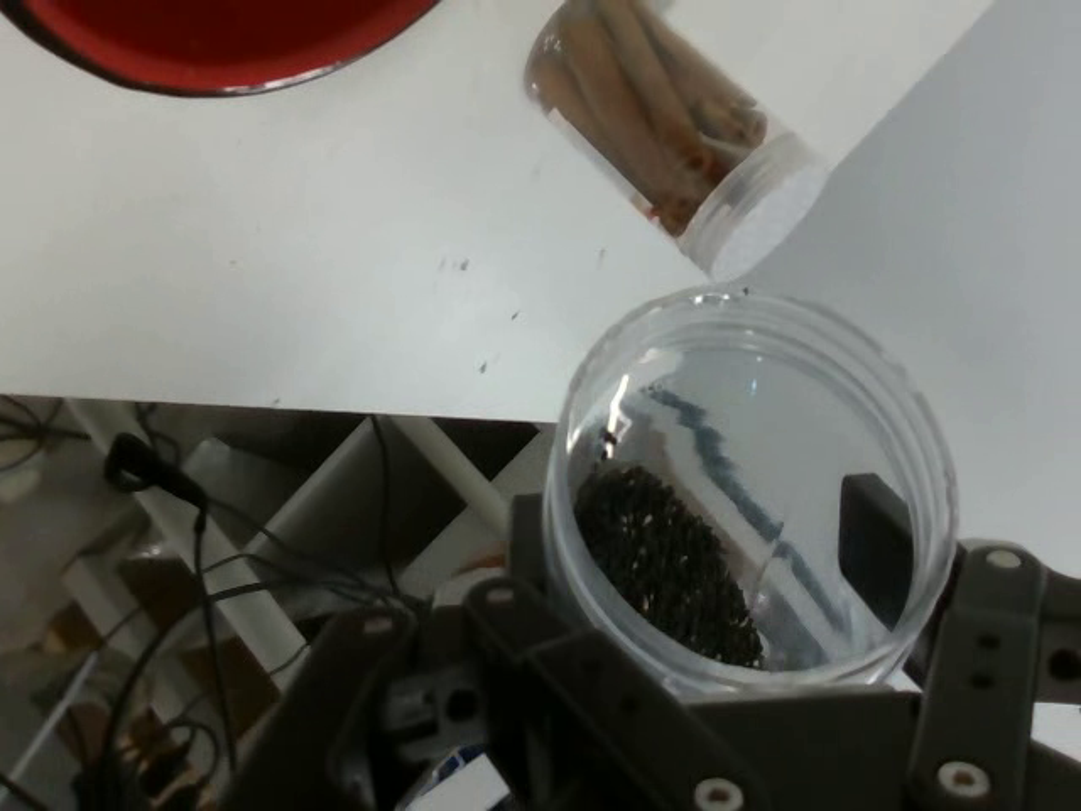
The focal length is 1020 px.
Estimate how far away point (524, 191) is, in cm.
50.9
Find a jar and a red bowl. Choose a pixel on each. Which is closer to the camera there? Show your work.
Jar: at (711, 168), depth ≈ 39.1 cm
Red bowl: at (171, 46), depth ≈ 22.8 cm
Compare the depths: 22.8 < 39.1
Answer: red bowl
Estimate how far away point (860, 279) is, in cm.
110.7
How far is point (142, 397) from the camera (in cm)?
41.5
